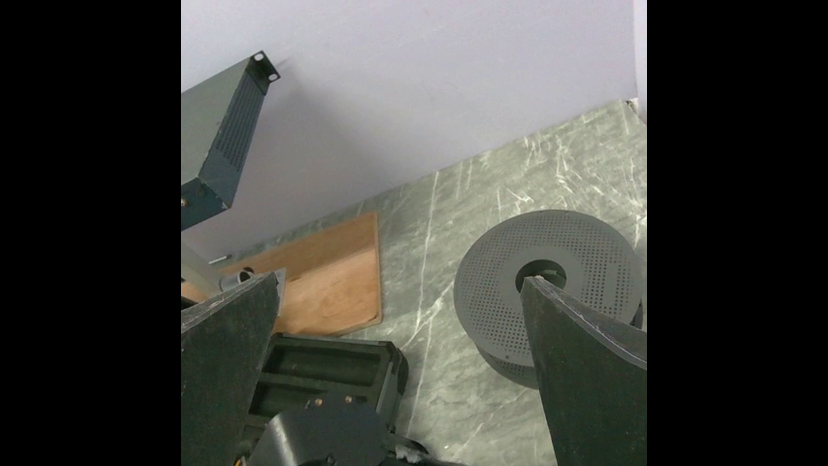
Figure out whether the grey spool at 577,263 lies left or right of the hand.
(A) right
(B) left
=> (A) right
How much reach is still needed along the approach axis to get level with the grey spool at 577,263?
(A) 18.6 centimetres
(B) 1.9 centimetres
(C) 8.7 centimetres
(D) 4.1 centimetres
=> (A) 18.6 centimetres
